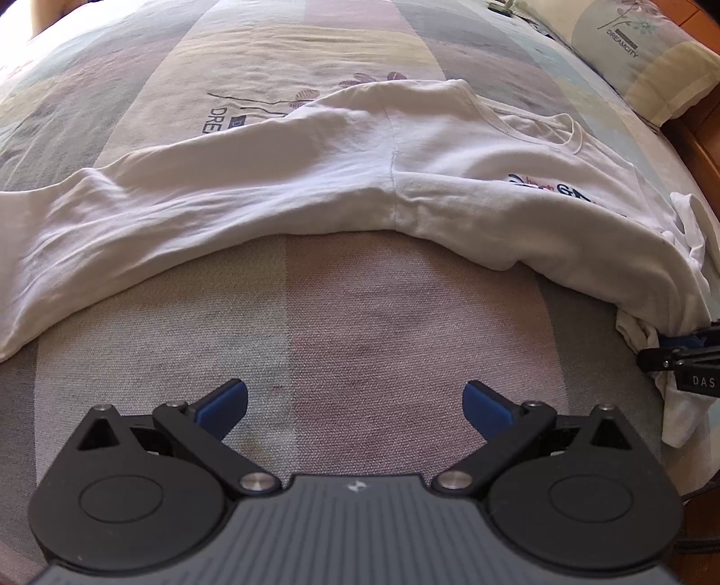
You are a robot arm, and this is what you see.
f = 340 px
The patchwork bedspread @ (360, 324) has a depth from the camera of nineteen centimetres.
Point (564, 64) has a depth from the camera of fifty centimetres.
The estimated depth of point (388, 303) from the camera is twenty centimetres.
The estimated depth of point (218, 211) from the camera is twenty centimetres.
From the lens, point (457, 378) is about eighteen centimetres away.
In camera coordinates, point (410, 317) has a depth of nineteen centimetres.
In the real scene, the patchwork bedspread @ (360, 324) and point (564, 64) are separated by seventy-nine centimetres, point to point.
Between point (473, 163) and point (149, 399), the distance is twenty-eight centimetres.
